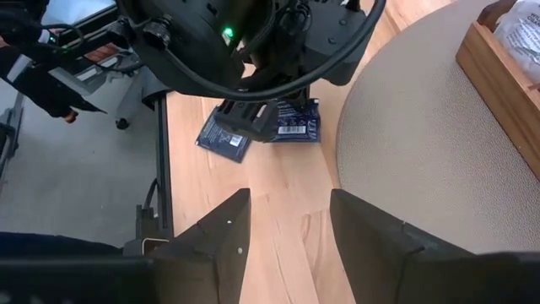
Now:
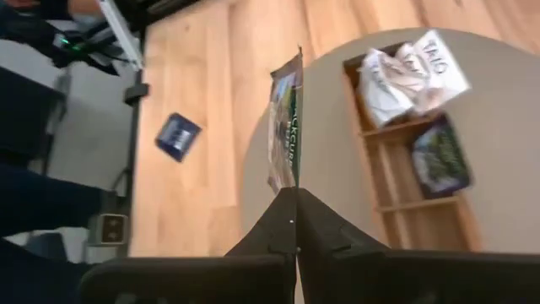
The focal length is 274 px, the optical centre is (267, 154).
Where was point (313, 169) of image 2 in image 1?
[438, 148]
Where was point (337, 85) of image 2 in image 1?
[439, 54]
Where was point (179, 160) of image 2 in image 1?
[236, 160]
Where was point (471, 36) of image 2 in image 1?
out of view
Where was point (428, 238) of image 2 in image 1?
out of view
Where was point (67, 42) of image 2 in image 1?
[54, 41]
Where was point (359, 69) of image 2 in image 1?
[504, 16]
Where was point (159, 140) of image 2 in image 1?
[203, 139]
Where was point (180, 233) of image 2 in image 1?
[258, 254]
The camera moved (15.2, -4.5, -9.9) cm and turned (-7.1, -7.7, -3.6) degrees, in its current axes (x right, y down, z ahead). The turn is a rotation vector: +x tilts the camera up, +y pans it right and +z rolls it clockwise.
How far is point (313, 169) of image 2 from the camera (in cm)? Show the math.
Match in image 1: (438, 148)
Lens distortion: small
With the camera's turn undone = (438, 148) rotated by (7.1, 7.7, 3.6) degrees = (497, 125)
Disparity in x = 497 - 313 = 184 px
Pixels from centre = 497 - 267 = 230 px
Depth = (focal length * move right - pixels from centre * move ahead) / disparity = (274 * 15.2 - 230 * (-9.9)) / 184 = (4164.8 - (-2277)) / 184 = 6441.8 / 184 = 35.0 cm
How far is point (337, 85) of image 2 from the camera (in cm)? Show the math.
Match in image 1: (439, 54)
Lens distortion: small
With the camera's turn undone = (439, 54) rotated by (7.1, 7.7, 3.6) degrees = (516, 14)
Disparity in x = 516 - 337 = 179 px
Pixels from centre = 516 - 267 = 249 px
Depth = (focal length * move right - pixels from centre * move ahead) / disparity = (274 * 15.2 - 249 * (-9.9)) / 179 = (4164.8 - (-2465.1)) / 179 = 6629.9 / 179 = 37.0 cm
